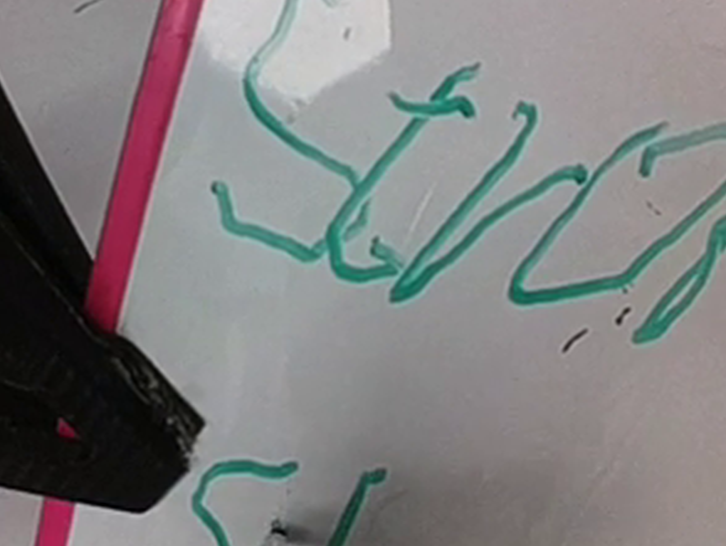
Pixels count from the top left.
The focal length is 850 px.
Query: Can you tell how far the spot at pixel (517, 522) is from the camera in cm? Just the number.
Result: 13.5
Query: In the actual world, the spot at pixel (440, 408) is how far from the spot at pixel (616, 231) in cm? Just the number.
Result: 3.8
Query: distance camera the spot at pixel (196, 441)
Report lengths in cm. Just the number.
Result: 13.7
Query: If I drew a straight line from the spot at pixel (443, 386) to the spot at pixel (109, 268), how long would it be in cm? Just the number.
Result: 5.5
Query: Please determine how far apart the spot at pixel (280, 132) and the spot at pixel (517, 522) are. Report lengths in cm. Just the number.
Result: 7.3
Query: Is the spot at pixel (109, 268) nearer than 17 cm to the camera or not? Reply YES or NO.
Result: YES.
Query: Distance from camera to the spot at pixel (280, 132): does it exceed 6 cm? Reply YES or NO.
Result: YES.
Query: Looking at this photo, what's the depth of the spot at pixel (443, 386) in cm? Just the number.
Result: 13.0
